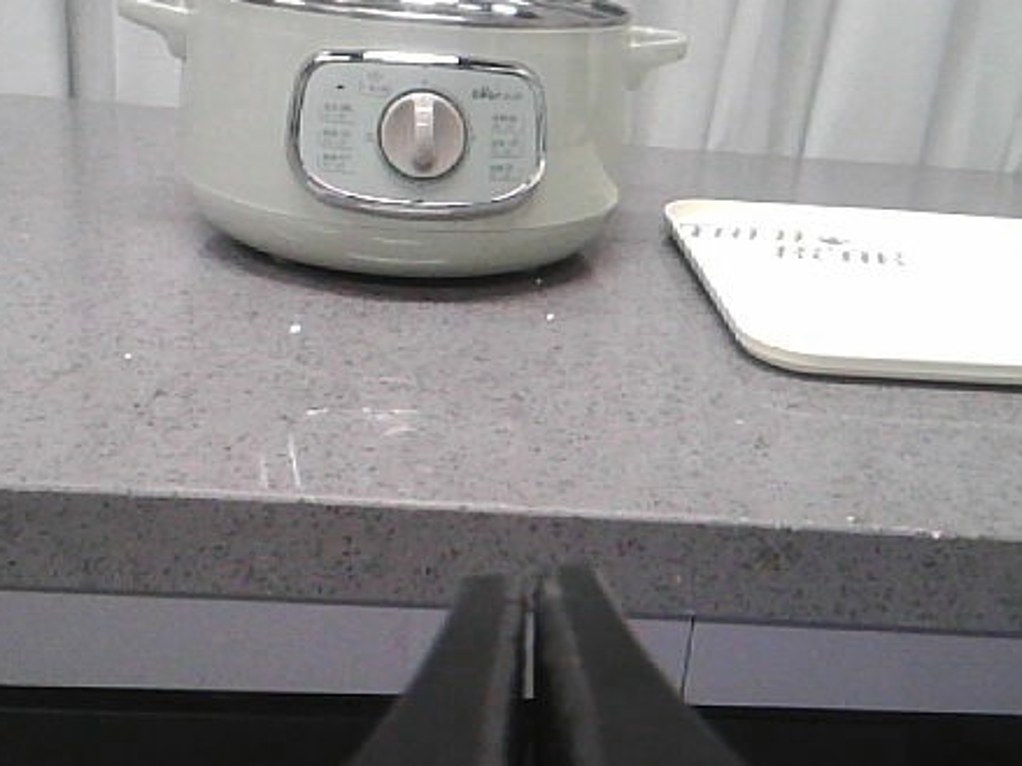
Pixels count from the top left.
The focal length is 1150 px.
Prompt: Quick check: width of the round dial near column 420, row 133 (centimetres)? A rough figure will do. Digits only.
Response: 4

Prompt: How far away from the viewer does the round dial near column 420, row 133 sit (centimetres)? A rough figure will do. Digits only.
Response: 51

